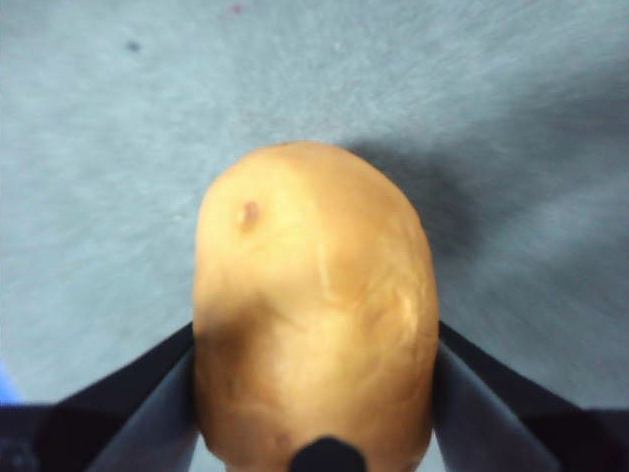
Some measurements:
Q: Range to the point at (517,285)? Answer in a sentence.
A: The estimated depth of the point at (517,285) from the camera is 140 mm.
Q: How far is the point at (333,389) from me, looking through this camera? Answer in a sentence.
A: From where the picture was taken, the point at (333,389) is about 78 mm away.
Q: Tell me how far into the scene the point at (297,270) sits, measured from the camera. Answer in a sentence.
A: From the viewpoint of this photo, the point at (297,270) is 82 mm away.
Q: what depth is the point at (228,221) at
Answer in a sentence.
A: The point at (228,221) sits 93 mm from the camera.
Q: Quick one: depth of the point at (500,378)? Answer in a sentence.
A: From the lens, the point at (500,378) is about 93 mm away.
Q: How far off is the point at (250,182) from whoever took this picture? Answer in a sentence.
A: The point at (250,182) lies at roughly 94 mm from the camera.
